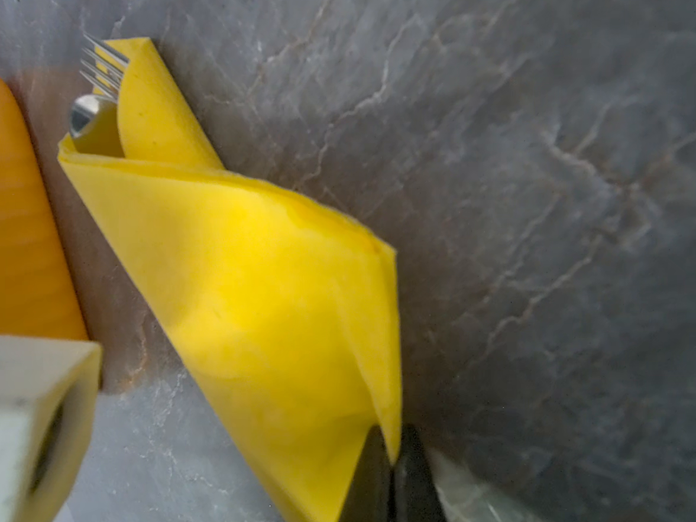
If the gripper must move away from the fork seen at (x=103, y=62), should it shift right or left in this view?
right
To keep clear of the fork seen at (x=103, y=62), which way should the gripper head, right or left, from the camera's view?
right
To close the horizontal gap between the spoon seen at (x=86, y=115) and the gripper by moving only the spoon seen at (x=86, y=115), should it be shifted right or left?
right
